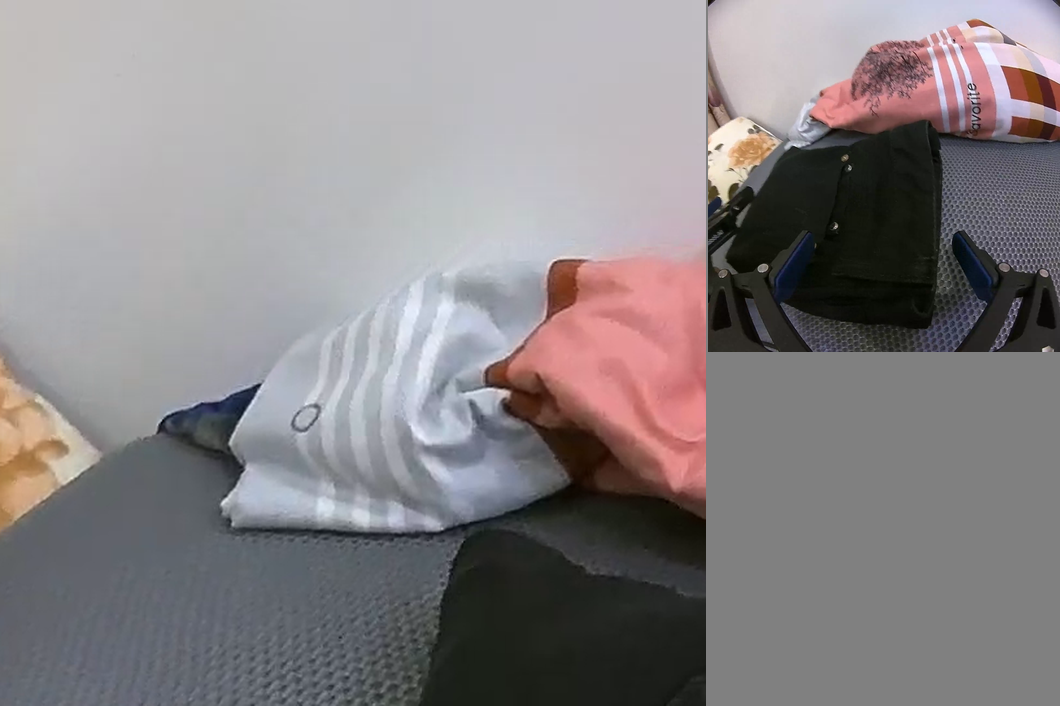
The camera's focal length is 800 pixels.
Tell me the distance from the viewpoint to the point at (199, 568). Give it in centimetres. Tell me briefly.

Its depth is about 31.4cm.

Next, the distance between the pale striped cloth seen at (377, 429) and the point at (4, 271). Give it in centimetres. Tell me briefly.

It's about 36.8cm.

Checking: how far is the pale striped cloth seen at (377, 429) from my camera right now in centimetres? Tell me briefly.

I'd estimate 33.1cm.

Report the depth value at the point at (284, 84). Give it in centimetres. Tell me briefly.

Approximately 46.4cm.

Can you measure the point at (178, 214) to the point at (134, 421) in centimetres? Tell me briefly.

Roughly 15.2cm.

between the point at (4, 271) and the point at (590, 237) which is further from camera
Tell me briefly.

Probably the point at (4, 271).

If I'm looking through this camera, how far away is the point at (513, 446) in centimetres? Tell me briefly.

Somewhere near 33.1cm.

